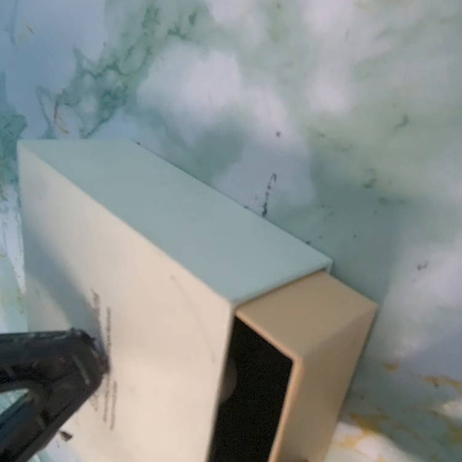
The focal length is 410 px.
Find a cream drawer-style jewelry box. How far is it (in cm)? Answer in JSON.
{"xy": [227, 322], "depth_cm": 8.3}
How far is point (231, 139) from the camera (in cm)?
11.8
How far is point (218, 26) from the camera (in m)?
0.113
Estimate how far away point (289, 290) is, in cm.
9.3
